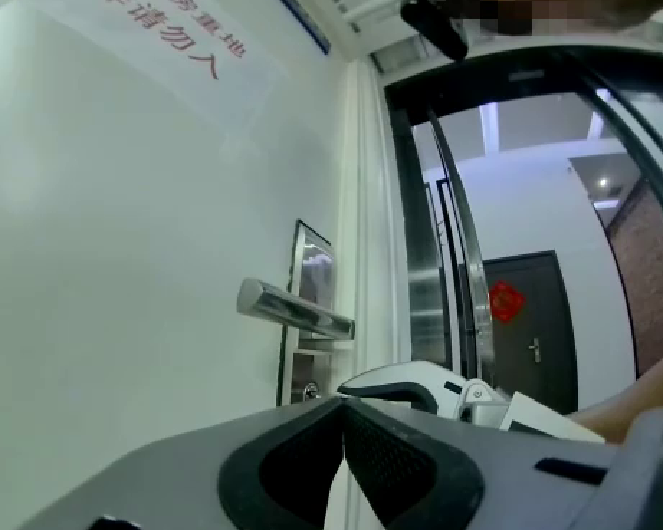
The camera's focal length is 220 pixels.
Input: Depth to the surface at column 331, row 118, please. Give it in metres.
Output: 0.412 m
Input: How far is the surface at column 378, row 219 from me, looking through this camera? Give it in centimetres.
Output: 38.4 cm
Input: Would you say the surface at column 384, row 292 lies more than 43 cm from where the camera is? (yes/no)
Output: no
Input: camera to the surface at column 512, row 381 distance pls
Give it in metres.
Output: 2.455 m
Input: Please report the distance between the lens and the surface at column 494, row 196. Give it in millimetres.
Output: 3327 mm
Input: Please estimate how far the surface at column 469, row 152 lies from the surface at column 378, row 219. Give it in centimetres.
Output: 436.4 cm
